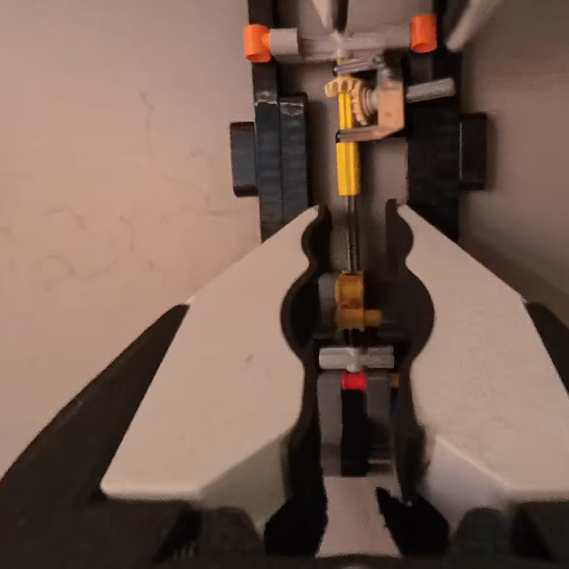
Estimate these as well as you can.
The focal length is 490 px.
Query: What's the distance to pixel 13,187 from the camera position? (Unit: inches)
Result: Maybe 7.5 in.
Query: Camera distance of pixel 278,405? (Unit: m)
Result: 0.076 m or so.
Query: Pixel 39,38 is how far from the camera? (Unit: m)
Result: About 0.179 m from the camera.
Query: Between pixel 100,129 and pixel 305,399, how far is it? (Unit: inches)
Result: They're about 5.5 in apart.
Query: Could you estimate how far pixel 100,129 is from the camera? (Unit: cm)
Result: The depth is 17.8 cm.
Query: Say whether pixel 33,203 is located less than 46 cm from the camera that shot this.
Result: Yes.
